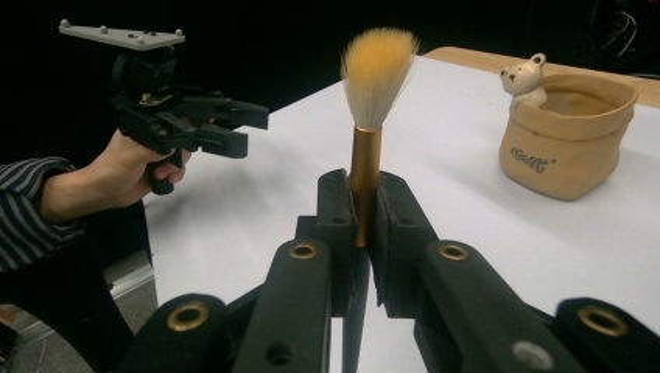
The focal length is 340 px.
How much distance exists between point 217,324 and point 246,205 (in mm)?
332

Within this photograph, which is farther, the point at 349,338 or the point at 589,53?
the point at 589,53

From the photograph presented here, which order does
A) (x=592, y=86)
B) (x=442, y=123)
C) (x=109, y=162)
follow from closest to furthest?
(x=592, y=86)
(x=109, y=162)
(x=442, y=123)

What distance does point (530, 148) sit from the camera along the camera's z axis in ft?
0.87

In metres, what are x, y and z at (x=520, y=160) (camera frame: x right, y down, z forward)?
(0.159, -0.021, 0.279)

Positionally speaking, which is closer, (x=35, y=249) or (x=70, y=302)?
(x=35, y=249)

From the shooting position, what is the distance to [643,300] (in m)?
0.20

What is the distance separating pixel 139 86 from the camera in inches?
11.77

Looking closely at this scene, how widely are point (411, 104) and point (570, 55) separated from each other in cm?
143.1

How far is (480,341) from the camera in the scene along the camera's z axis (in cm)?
4.5

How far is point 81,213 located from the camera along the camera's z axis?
35.1cm

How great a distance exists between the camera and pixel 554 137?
245mm

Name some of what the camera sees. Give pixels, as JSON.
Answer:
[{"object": "brush", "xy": [372, 94]}]

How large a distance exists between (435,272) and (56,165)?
1.378 feet

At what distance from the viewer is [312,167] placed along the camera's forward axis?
40.5cm

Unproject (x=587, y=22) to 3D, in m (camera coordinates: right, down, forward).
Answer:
(1.062, -0.675, 1.382)

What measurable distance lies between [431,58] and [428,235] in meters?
0.63

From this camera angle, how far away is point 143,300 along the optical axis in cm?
119.9
